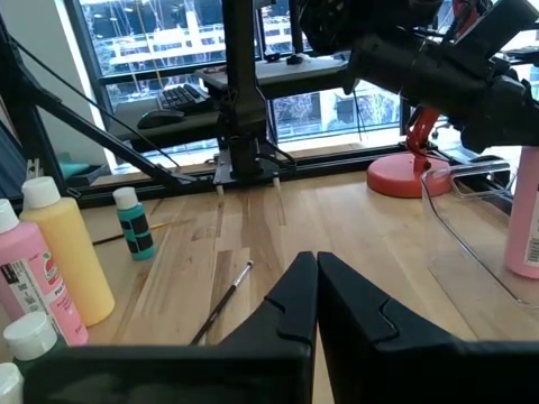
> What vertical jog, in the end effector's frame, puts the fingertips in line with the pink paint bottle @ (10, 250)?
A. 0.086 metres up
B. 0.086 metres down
B
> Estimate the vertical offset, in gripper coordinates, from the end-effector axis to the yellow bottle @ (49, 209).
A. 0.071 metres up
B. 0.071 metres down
B
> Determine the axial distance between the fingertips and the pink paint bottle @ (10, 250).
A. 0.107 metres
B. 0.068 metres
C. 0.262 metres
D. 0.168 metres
D
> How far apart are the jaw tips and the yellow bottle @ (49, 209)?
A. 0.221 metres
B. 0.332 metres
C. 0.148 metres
B
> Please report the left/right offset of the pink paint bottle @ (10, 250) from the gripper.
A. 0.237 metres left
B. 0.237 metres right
A
